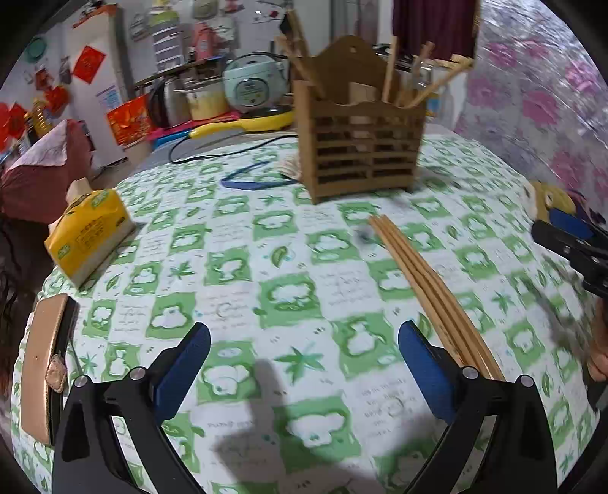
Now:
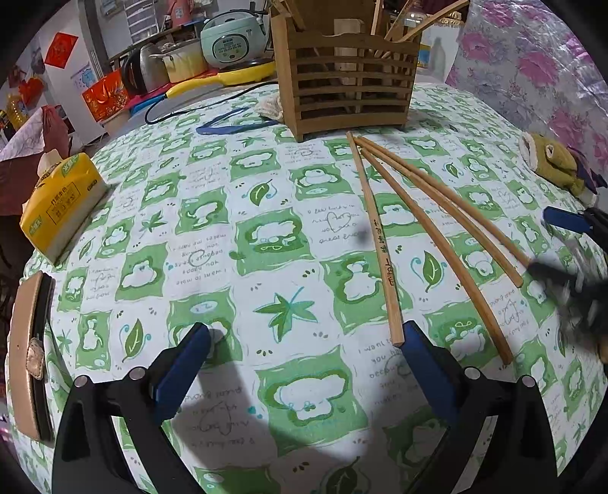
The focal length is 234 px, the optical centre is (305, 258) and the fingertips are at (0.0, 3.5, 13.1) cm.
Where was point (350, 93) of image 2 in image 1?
[363, 159]
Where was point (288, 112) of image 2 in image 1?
[306, 176]
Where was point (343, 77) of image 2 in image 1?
[357, 144]
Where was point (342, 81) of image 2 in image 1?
[357, 148]
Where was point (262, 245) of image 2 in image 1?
[281, 304]
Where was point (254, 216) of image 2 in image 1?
[274, 277]
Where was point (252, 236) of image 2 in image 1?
[272, 295]
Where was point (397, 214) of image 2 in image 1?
[397, 279]
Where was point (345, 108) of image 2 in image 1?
[357, 173]
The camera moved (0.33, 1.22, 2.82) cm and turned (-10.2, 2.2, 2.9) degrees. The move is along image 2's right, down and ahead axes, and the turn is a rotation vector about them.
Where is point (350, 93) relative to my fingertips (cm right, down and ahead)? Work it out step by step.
Match in image 1: (363, 159)
Lens distortion: too large to triangulate
Estimated depth ~ 19.2 cm
Right of the camera ~ 4.6 cm
Down from the camera ~ -16.9 cm
Offset = (right, down, depth) - fingertips = (4.6, -16.9, 19.2) - (0.0, 3.5, 13.1) = (4.6, -20.4, 6.1) cm
Between the fingers? no
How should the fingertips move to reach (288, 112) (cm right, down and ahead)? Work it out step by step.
Match in image 1: (306, 176)
Lens distortion: too large to triangulate
Estimated depth ~ 21.8 cm
Right of the camera ~ -1.9 cm
Down from the camera ~ -15.9 cm
Offset = (right, down, depth) - fingertips = (-1.9, -15.9, 21.8) - (0.0, 3.5, 13.1) = (-1.9, -19.4, 8.7) cm
Between the fingers? no
